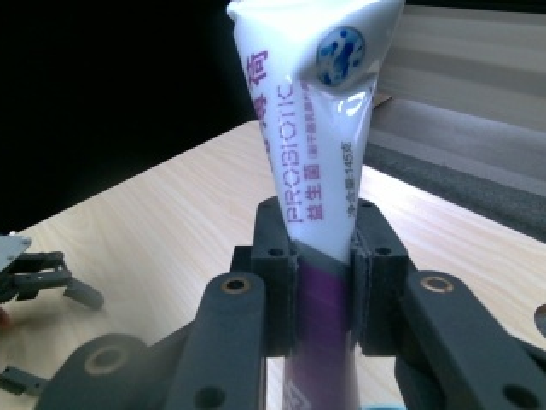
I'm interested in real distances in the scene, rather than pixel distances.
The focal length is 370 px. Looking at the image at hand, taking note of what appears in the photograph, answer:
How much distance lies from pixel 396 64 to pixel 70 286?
5.192 feet

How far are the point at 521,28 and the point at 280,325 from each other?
1465 mm

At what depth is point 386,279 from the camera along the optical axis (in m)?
0.076

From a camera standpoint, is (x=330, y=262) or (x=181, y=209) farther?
(x=181, y=209)

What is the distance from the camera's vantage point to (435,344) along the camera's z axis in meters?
0.057

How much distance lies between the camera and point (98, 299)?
0.383 metres

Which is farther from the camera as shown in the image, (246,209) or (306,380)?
(246,209)

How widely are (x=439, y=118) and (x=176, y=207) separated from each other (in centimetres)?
176.9

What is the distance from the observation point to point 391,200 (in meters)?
0.462

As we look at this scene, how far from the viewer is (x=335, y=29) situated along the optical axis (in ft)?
0.232

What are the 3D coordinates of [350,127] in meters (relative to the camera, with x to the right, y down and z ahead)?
(0.016, -0.016, 0.078)

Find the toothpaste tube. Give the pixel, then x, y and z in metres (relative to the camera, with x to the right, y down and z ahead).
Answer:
[321, 171], at (0.010, -0.007, 0.079)

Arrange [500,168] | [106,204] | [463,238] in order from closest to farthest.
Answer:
[463,238] → [106,204] → [500,168]

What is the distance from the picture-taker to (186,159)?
2.065ft

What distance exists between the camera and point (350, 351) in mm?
88

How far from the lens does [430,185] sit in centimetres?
162.5

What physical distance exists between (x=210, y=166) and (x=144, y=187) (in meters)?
0.108

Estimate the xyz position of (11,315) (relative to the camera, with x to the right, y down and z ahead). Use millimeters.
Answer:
(-288, 121, 411)
